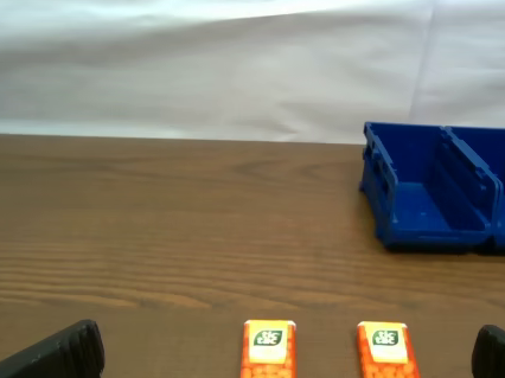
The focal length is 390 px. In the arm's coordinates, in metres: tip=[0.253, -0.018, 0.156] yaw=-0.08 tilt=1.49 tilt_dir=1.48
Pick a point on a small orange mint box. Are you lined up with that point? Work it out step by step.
Small orange mint box: pixel (268, 360)
Where the gripper would land, going straight down: below the image
Offset right in the image ≈ -0.007 m
Offset up in the image ≈ 0.107 m
Image right, in the arm's axes = (cos(yaw), sin(yaw)) = (cos(-0.08), sin(-0.08)) = (0.997, -0.080)
Image up, in the arm's axes = (-sin(yaw), cos(yaw)) = (0.080, 0.997)
Move = offset right × image right + offset up × image up = -0.007 × (0.997, -0.080) + 0.107 × (0.080, 0.997) = (0.002, 0.107) m
Goal = tip + move = (0.253, -0.018) + (0.002, 0.107) = (0.255, 0.089) m
Distance to move = √(0.002² + 0.107²) = 0.107 m
Lined up (within 0.02 m)? 0.107 ≥ 0.02, so no
